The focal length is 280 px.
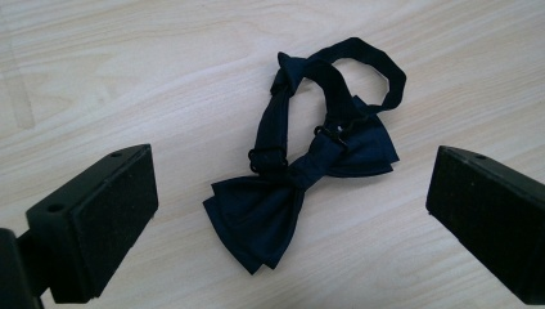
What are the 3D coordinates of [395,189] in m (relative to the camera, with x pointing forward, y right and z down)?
(0.173, 0.076, 0.022)

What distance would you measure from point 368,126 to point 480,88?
9.3 cm

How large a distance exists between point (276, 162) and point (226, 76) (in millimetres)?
71

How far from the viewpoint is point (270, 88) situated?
6.99 inches

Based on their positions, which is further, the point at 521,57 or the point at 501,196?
the point at 521,57

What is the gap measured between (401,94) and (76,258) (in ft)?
0.56

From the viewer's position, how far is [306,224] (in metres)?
0.16

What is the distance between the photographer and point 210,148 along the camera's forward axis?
168 mm

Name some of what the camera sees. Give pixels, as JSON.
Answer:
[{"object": "dark navy bow tie", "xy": [302, 187]}]

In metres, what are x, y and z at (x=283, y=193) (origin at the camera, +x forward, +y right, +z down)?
(0.153, 0.006, 0.021)

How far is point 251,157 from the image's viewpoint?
14.8 centimetres

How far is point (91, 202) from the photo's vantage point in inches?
2.45

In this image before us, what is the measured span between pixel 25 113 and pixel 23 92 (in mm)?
14

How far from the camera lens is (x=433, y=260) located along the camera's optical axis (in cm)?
16.7

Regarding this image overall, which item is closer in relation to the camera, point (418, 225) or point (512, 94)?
point (418, 225)

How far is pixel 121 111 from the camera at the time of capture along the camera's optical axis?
0.17 metres

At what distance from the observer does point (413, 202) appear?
6.77 inches

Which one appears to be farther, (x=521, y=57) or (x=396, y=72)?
(x=521, y=57)
